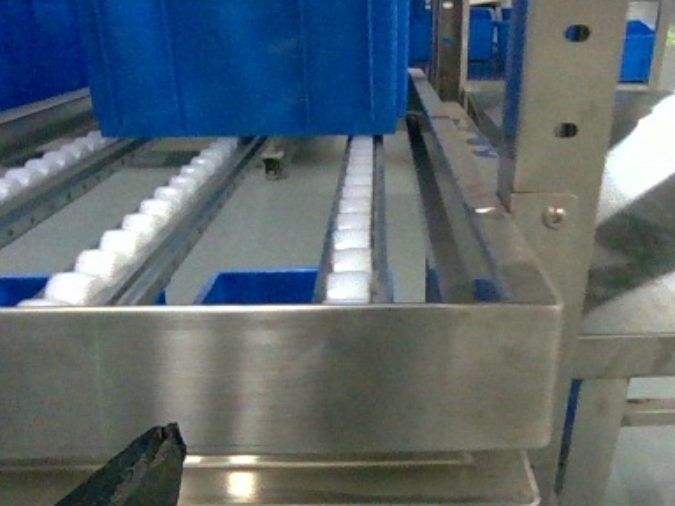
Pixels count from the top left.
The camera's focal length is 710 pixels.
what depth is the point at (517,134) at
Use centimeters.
35.9 cm
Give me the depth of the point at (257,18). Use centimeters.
69.8 cm
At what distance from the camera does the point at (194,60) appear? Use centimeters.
72.2 cm
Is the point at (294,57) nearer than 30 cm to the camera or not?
No
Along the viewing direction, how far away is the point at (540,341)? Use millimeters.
267 mm
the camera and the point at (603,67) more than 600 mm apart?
No
